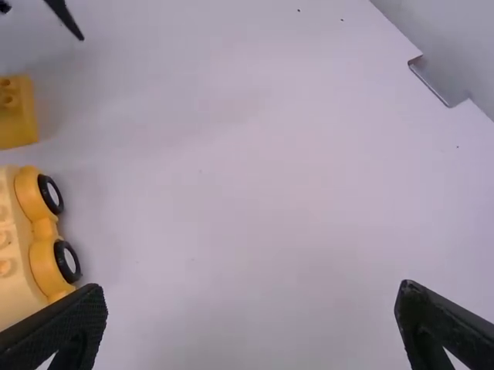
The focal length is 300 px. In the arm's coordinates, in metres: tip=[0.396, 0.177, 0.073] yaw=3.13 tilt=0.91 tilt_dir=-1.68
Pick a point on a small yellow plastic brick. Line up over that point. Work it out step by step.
Small yellow plastic brick: at (18, 117)
Spot straight below the gripper: (229, 316)
Error right in the image ~ -0.156 m
Error up in the image ~ 0.129 m
Image right, in the arm's axes = (cos(yaw), sin(yaw)) = (cos(3.13), sin(3.13)) = (-1.000, 0.012)
Image up, in the arm's axes = (-sin(yaw), cos(yaw)) = (-0.012, -1.000)
Move = error right * image right + error up * image up = -0.156 * (-1.000, 0.012) + 0.129 * (-0.012, -1.000) = (0.154, -0.131) m
New position = tip + move = (0.396, 0.177) + (0.154, -0.131) = (0.550, 0.046) m
Length of the move = sqrt(0.154**2 + (-0.131)**2) = 0.202 m
Already lined up (within 0.02 m)? 0.202 >= 0.02, so no
